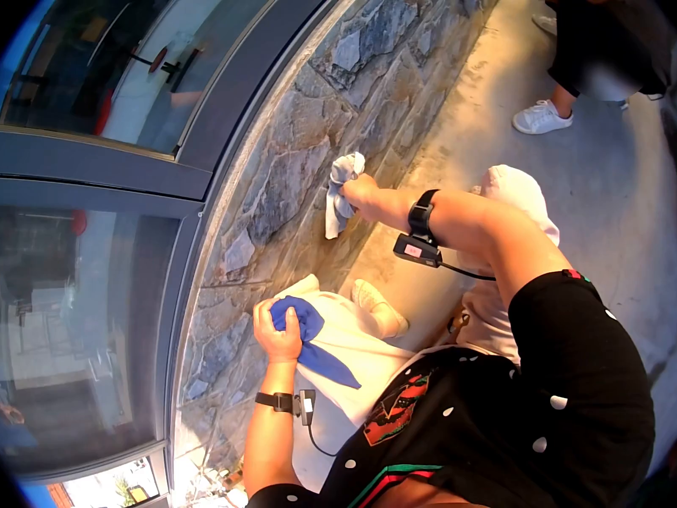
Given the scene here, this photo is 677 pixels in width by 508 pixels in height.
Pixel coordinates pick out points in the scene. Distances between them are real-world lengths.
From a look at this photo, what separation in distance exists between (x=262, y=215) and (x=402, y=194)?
0.233 meters

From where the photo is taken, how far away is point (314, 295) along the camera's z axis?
22.01 inches

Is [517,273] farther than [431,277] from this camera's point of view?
No

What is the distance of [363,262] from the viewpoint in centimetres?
88.6

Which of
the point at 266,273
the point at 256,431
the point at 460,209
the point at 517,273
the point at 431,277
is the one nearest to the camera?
the point at 517,273

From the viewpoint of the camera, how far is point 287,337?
1.430ft

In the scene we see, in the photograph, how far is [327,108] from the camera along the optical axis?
39.8 cm

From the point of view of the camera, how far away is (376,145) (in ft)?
1.939

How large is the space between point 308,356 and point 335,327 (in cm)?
8.0

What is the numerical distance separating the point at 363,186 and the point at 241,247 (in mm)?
239

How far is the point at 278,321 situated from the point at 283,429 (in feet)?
0.631

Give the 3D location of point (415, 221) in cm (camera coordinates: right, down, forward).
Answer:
(10.9, -4.6, 35.8)

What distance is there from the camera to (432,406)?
22.9cm

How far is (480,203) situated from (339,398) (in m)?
0.430

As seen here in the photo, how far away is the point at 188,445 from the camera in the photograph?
0.627 metres

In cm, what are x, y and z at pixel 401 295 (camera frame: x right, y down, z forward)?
(20.9, 13.6, 84.0)

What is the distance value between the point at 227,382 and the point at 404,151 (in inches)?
33.71

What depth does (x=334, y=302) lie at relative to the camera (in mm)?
570

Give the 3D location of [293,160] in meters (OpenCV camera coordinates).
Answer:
(-0.075, -0.156, 0.414)

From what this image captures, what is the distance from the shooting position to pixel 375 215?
0.440 metres

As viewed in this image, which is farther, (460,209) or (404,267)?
(404,267)

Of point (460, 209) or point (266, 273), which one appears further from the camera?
point (266, 273)

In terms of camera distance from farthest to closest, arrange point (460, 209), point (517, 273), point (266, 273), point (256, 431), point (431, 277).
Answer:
point (431, 277), point (266, 273), point (256, 431), point (460, 209), point (517, 273)
